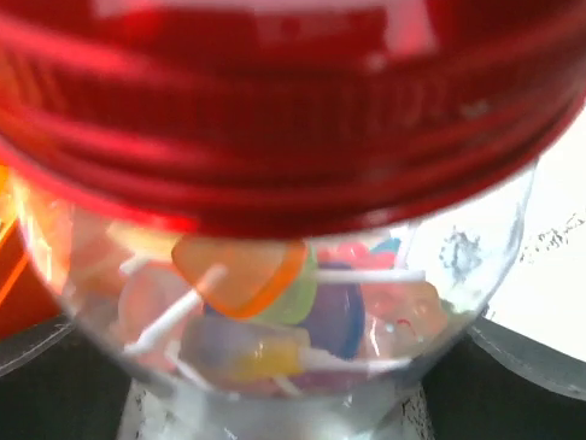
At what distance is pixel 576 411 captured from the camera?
0.199 ft

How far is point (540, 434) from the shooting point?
0.229 ft

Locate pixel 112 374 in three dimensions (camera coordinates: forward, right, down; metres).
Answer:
(0.121, -0.047, 0.040)

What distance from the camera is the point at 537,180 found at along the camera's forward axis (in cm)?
18.2

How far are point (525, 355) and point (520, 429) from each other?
14mm

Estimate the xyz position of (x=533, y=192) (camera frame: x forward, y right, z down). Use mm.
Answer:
(178, 91, -11)

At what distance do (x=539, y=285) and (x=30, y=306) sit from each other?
0.152 m

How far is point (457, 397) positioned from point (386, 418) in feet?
0.112

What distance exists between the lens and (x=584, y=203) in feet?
0.578

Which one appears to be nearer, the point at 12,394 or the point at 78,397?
the point at 12,394

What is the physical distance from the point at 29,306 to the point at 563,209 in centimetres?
17.7

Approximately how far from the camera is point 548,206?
0.175 meters

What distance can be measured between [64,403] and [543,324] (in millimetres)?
139

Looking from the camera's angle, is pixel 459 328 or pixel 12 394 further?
pixel 459 328

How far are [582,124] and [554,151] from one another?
23 millimetres

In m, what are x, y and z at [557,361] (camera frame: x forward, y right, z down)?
(0.083, 0.047, 0.025)

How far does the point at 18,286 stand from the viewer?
0.333ft

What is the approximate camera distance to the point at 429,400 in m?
0.130

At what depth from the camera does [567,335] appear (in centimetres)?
14.8

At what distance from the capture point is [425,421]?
13.3 cm
